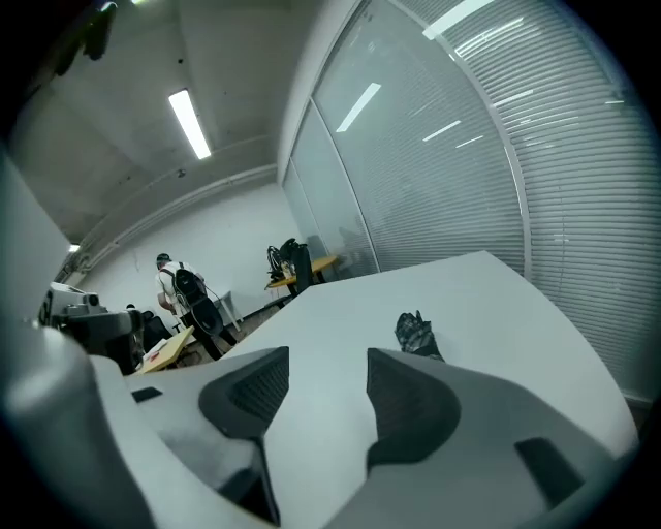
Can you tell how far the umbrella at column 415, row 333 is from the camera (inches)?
The estimated depth of the umbrella at column 415, row 333 from the camera is 9.4 inches.
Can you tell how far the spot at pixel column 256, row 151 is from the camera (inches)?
The estimated depth of the spot at pixel column 256, row 151 from the camera is 93.6 inches.
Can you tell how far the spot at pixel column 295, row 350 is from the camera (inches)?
The estimated depth of the spot at pixel column 295, row 350 from the camera is 16.4 inches.
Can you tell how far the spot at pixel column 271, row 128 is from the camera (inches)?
The estimated depth of the spot at pixel column 271, row 128 from the camera is 75.8 inches.
